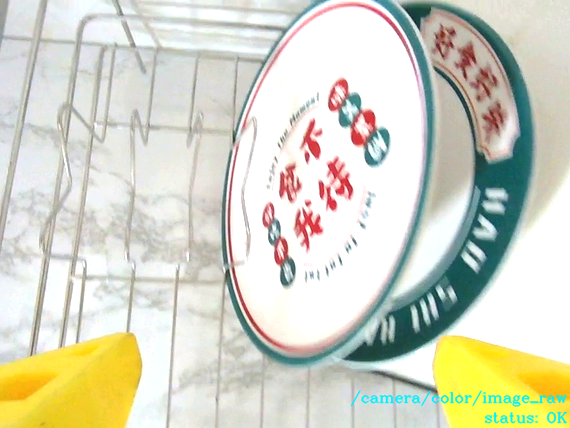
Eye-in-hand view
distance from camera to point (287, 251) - 195 millimeters
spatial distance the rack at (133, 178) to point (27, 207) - 80 millimeters
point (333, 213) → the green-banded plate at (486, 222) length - 63 millimeters
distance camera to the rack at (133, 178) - 270 millimeters
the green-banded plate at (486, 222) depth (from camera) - 127 millimeters
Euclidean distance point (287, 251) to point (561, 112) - 133 millimeters
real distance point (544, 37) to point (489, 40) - 23 millimeters
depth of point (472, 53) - 137 millimeters
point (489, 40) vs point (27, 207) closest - Point (489, 40)
